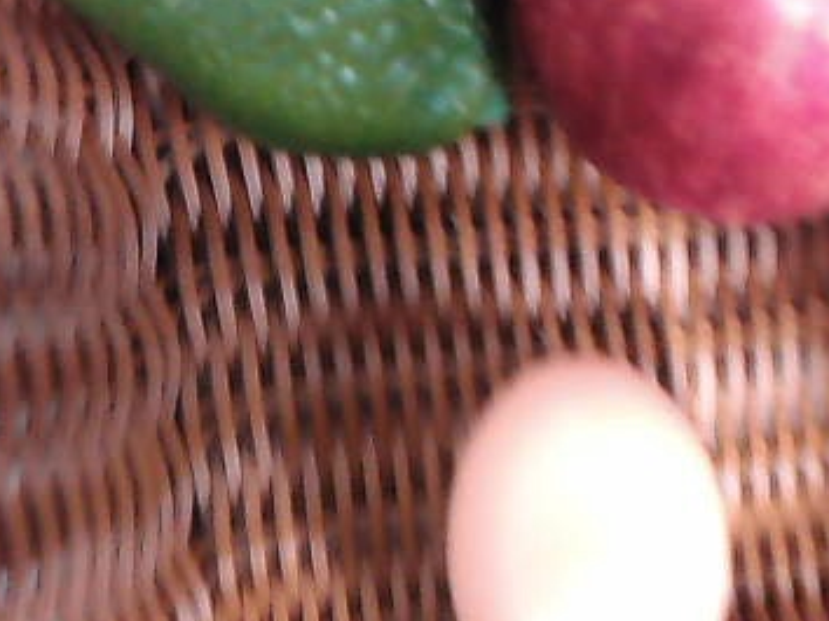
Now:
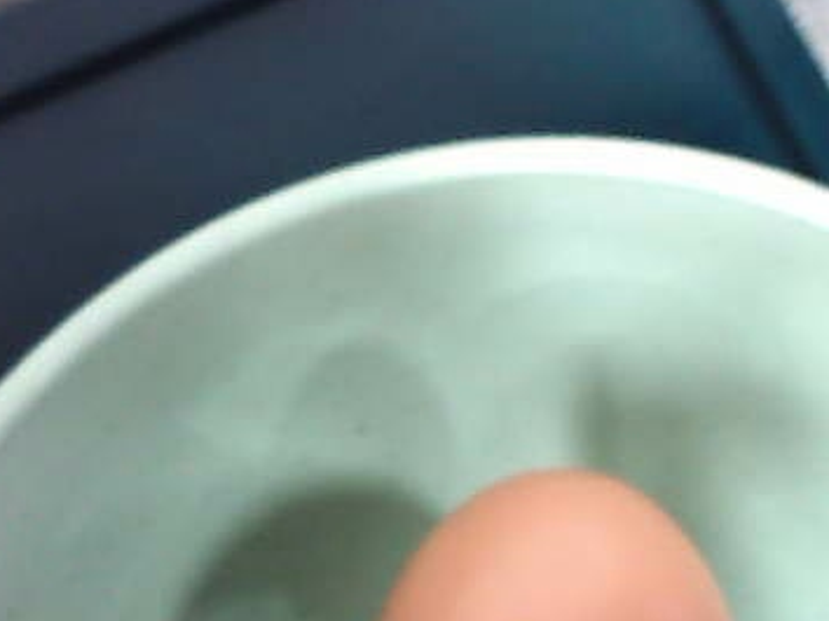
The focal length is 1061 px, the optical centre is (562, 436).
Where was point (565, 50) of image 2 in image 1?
out of view
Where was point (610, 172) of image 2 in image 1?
out of view
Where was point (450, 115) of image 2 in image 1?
out of view
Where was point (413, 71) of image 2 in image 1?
out of view
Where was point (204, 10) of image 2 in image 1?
out of view
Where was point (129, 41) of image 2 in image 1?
out of view
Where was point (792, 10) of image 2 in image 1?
out of view
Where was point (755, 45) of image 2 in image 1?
out of view
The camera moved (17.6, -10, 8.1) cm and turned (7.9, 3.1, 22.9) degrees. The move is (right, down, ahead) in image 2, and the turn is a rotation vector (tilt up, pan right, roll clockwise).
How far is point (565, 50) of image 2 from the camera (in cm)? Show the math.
In image 1: out of view, so can't triangulate
Depth ≈ 16.5 cm
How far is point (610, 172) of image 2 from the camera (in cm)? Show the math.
In image 1: out of view, so can't triangulate
Depth ≈ 10.2 cm
